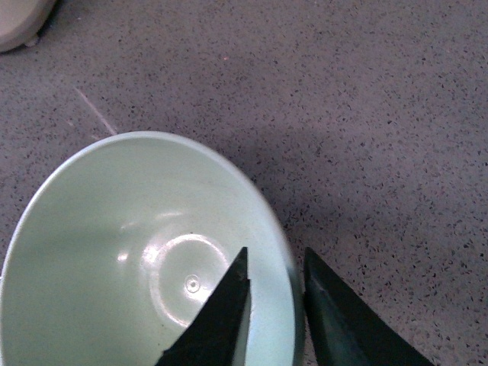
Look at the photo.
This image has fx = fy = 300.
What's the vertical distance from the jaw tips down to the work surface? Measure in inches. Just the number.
3.3
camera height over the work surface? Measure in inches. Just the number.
7.3
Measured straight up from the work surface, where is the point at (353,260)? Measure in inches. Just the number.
0.0
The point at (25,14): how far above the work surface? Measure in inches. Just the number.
1.1
